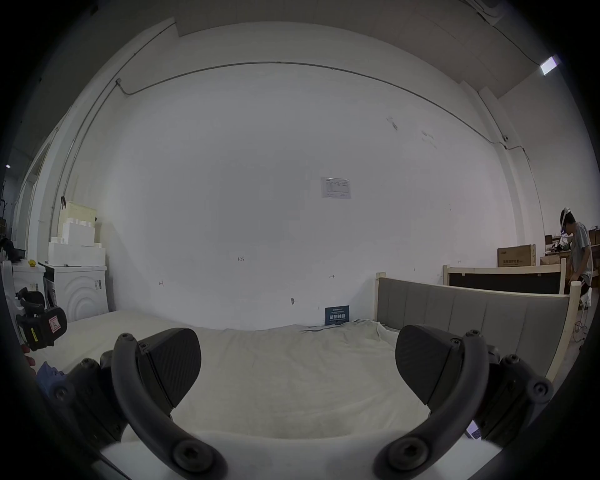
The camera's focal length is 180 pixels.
- Distance (the surface at (369, 143), the surface at (158, 283)): 2.04 m.
- viewer distance to the surface at (158, 283): 1.02 m.
- the surface at (313, 340)/the surface at (369, 143) closer to camera: The surface at (313, 340).
- distance from the surface at (273, 95) to the surface at (354, 263): 1.64 m.
